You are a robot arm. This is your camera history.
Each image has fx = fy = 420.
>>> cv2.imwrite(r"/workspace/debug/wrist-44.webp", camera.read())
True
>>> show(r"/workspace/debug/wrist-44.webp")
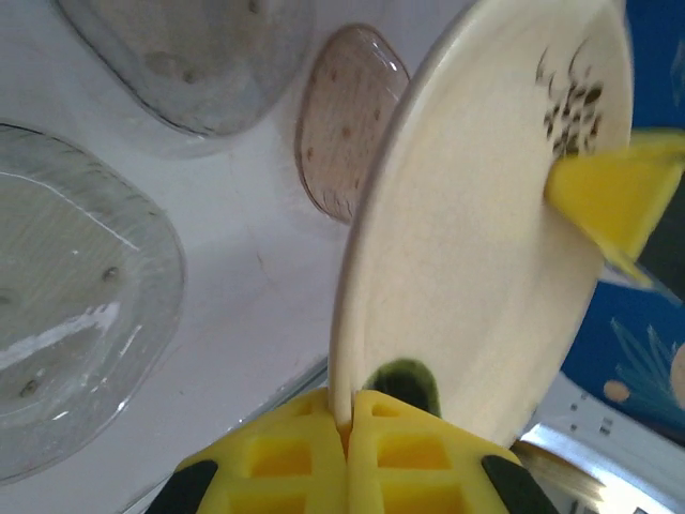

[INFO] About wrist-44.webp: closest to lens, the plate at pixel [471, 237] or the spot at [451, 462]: The spot at [451, 462].
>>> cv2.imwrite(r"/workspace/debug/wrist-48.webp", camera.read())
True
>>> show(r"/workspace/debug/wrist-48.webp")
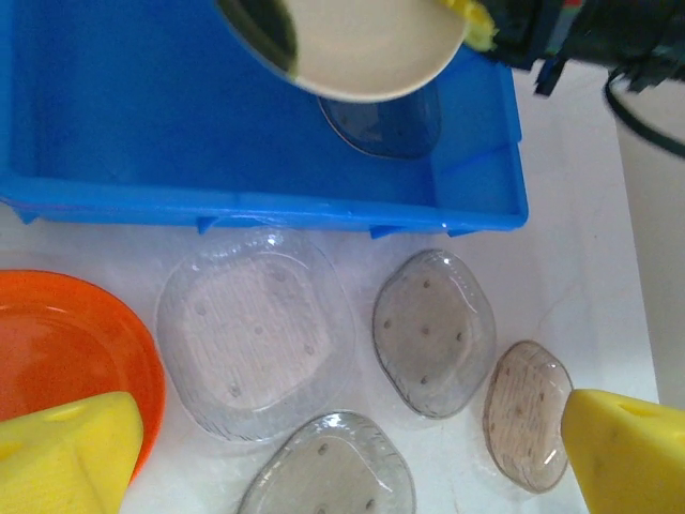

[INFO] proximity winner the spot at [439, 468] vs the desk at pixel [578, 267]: The spot at [439, 468].
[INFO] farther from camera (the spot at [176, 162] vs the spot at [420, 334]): The spot at [420, 334].
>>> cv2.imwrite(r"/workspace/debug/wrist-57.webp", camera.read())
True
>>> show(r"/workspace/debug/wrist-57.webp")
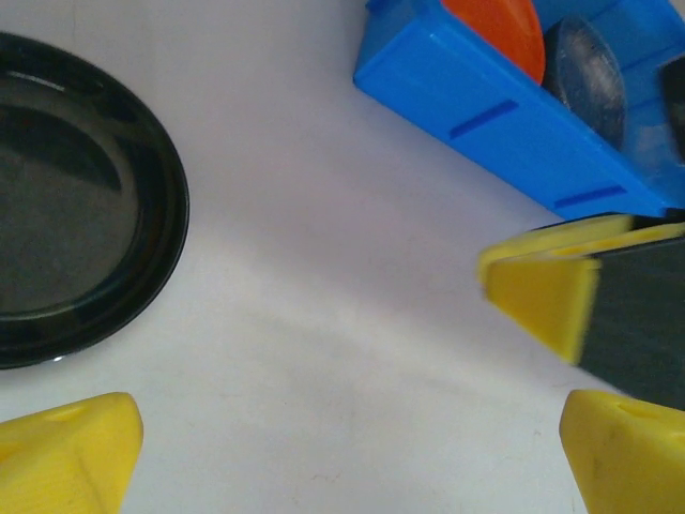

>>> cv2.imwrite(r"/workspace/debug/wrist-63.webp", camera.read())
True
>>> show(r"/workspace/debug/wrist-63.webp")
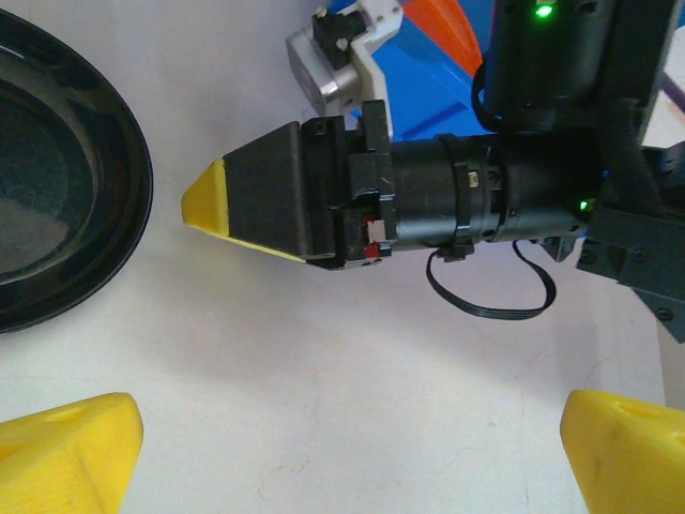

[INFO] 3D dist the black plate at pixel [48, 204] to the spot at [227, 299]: 9.9 cm.
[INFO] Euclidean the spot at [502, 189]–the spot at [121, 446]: 16.7 cm.
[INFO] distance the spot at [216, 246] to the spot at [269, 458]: 12.6 cm.
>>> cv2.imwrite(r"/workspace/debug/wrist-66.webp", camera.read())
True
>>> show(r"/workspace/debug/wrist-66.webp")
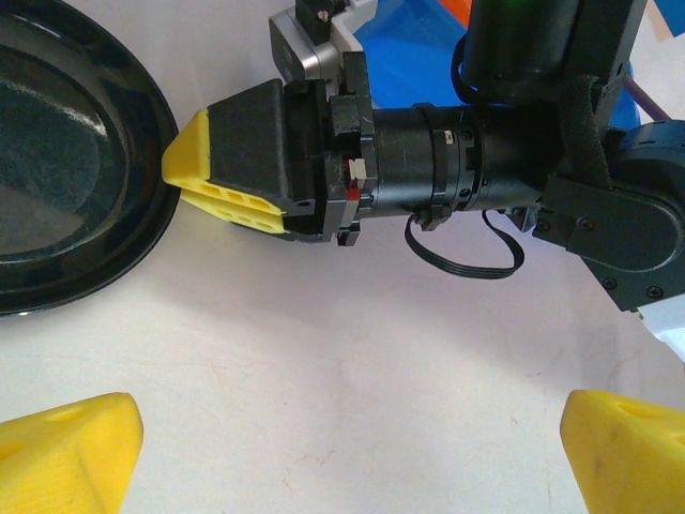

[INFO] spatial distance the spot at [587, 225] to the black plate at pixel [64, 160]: 22.8 cm.
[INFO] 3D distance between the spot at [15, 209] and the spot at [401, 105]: 26.5 cm.
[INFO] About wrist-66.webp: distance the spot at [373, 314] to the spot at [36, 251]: 19.6 cm.
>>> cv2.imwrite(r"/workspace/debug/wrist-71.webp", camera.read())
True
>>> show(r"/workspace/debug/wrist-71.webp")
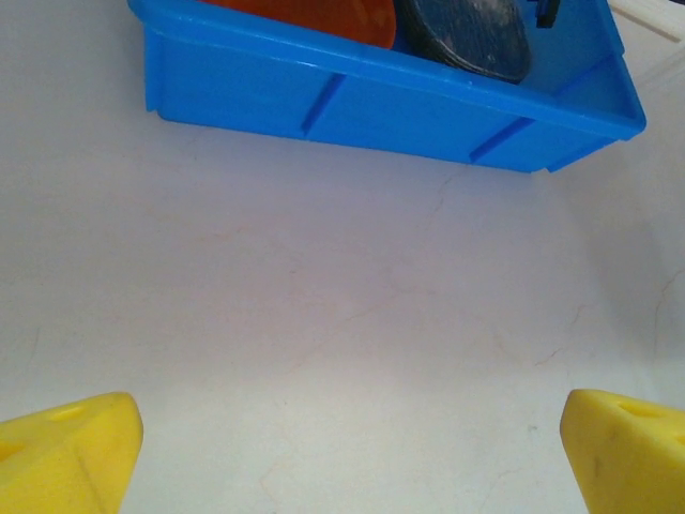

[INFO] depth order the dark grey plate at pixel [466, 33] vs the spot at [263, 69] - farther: The dark grey plate at pixel [466, 33].
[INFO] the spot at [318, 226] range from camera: 28.1 cm.
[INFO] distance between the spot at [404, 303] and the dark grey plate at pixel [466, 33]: 26.2 cm.
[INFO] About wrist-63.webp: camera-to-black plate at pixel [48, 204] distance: 18.9 cm.
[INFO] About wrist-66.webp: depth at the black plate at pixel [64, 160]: 18.6 cm.
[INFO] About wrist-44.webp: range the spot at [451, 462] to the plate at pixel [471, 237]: 7.7 cm.
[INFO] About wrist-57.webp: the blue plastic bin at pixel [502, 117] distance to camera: 29.9 cm.
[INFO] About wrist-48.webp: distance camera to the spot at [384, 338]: 37.6 cm.
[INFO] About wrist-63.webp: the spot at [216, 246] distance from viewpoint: 24.6 cm.
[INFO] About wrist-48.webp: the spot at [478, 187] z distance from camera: 38.2 cm.
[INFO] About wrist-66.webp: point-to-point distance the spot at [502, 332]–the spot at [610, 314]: 25.1 cm.
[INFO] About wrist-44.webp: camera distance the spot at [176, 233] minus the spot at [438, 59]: 16.7 cm.
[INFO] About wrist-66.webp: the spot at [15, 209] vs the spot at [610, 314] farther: The spot at [610, 314].
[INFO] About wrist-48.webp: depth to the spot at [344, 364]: 35.0 cm.
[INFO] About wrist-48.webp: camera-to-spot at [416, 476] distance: 37.1 cm.
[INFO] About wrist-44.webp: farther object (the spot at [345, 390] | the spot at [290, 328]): The spot at [290, 328].
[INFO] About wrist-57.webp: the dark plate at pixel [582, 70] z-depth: 46.4 cm.
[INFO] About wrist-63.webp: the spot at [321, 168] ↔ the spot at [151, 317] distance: 11.8 cm.
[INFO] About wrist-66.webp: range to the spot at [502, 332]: 38.3 cm.
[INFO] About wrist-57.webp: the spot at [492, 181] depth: 38.6 cm.
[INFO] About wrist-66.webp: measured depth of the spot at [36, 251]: 17.0 cm.
